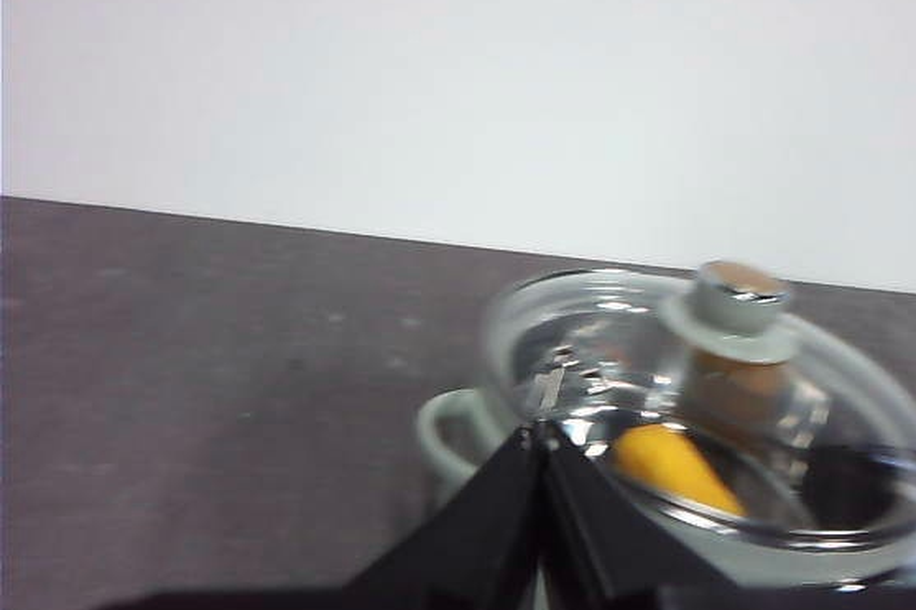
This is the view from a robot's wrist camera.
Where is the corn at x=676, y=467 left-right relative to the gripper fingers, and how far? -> 74 millimetres to the right
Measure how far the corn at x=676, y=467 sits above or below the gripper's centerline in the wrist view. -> 156 millimetres down
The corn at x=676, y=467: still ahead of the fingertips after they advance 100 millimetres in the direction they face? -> Yep
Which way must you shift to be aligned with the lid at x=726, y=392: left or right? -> Right
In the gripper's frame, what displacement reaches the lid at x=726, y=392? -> 103 millimetres to the right / 122 millimetres down / 249 millimetres forward
